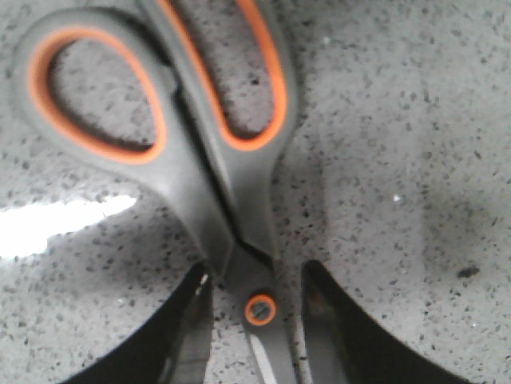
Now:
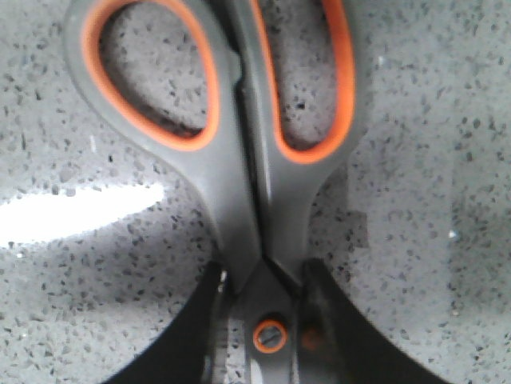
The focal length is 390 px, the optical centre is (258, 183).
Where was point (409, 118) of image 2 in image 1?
[352, 92]
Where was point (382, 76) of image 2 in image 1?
[326, 54]
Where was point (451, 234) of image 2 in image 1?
[396, 197]
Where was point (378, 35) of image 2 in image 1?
[321, 17]
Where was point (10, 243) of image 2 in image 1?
out of view
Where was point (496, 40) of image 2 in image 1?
[427, 22]
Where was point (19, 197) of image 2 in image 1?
out of view
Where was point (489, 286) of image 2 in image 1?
[433, 244]
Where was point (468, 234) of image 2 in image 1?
[411, 198]
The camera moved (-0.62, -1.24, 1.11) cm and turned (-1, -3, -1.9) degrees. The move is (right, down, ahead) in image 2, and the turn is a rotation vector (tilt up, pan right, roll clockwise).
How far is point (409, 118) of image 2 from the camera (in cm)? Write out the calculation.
Match in image 1: (352, 92)
Lens distortion: small
Corrected for the turn = (352, 92) rotated by (1, 3, 1.9) degrees = (378, 87)
Parallax in x = 378 - 409 = -31 px
Pixels from centre = 378 - 258 = 120 px
Depth = (focal length · move right - pixels from centre · move ahead) / parallax = (390 · (-0.62) - 120 · 1.11) / (-31) = (-241.8 - 133.2) / (-31) = -375 / (-31) = 12.1 cm
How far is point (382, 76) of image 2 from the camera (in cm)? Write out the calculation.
Match in image 1: (326, 54)
Lens distortion: small
Corrected for the turn = (326, 54) rotated by (1, 3, 1.9) degrees = (352, 48)
Parallax in x = 352 - 382 = -30 px
Pixels from centre = 352 - 258 = 94 px
Depth = (focal length · move right - pixels from centre · move ahead) / parallax = (390 · (-0.62) - 94 · 1.11) / (-30) = (-241.8 - 104.34) / (-30) = -346.14 / (-30) = 11.5 cm
